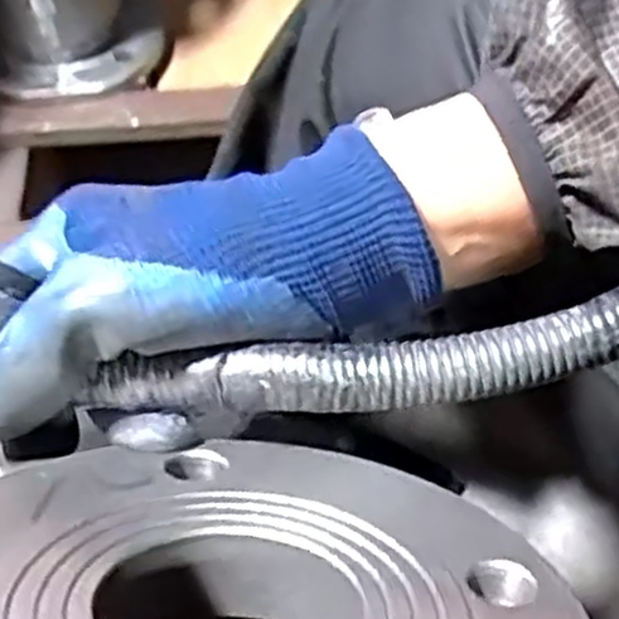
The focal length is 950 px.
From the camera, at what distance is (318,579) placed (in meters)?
0.259

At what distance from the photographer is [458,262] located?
0.305 m

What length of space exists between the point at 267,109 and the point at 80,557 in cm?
25.6

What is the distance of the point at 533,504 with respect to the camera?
27.13 inches

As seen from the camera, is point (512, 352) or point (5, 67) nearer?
point (512, 352)

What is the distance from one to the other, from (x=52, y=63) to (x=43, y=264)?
588 millimetres

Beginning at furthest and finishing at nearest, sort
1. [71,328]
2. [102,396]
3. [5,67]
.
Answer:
[5,67]
[102,396]
[71,328]

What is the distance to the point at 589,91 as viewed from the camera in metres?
0.279

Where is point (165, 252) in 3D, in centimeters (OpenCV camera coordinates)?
(-4.0, -1.5, 27.6)

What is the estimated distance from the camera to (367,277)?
0.290m

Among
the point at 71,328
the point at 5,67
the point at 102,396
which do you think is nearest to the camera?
the point at 71,328

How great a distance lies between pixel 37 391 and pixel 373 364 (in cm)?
10.0

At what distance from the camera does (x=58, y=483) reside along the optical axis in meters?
0.278

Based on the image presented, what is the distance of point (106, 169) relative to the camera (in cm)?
83.9

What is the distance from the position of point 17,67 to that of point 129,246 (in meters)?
0.600

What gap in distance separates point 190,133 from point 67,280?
593 mm

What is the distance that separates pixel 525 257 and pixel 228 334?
0.334ft

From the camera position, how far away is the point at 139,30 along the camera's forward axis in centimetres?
87.0

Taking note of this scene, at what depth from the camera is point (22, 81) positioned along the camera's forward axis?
82.0cm

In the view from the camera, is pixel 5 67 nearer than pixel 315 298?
No

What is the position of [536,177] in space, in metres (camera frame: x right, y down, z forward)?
(0.070, -0.040, 0.294)

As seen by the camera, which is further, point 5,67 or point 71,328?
point 5,67

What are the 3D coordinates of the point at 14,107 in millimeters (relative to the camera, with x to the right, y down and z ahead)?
(-241, -163, 821)
